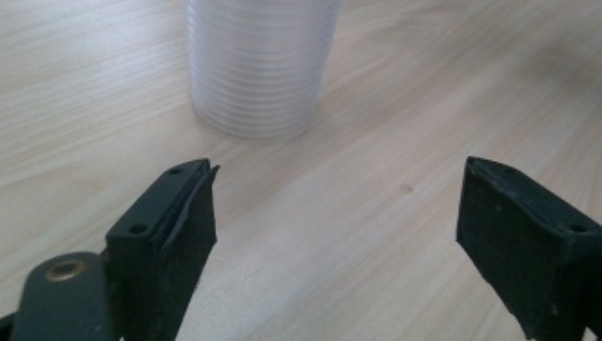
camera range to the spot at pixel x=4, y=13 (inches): 9
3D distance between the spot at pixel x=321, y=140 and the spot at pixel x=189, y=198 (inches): 5
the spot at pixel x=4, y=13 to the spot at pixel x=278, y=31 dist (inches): 8
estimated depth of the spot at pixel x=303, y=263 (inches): 7
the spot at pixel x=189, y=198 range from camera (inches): 3
